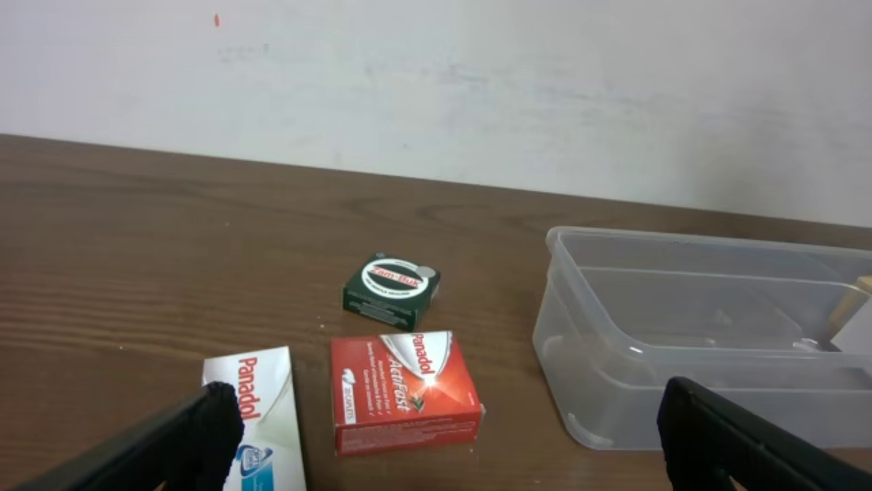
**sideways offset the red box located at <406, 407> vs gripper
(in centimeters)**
left by 2 cm

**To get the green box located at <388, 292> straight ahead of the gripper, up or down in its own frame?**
down

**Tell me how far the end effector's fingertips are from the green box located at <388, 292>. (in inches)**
10 in

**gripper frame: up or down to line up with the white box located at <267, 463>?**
down

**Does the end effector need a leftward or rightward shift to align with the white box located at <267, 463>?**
left

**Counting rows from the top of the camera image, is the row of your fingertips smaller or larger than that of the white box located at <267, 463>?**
smaller

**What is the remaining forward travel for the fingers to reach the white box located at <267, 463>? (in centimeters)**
8 cm

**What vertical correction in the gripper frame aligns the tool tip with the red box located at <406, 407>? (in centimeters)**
down by 13 cm

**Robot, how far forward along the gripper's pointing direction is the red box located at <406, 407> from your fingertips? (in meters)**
0.12 m

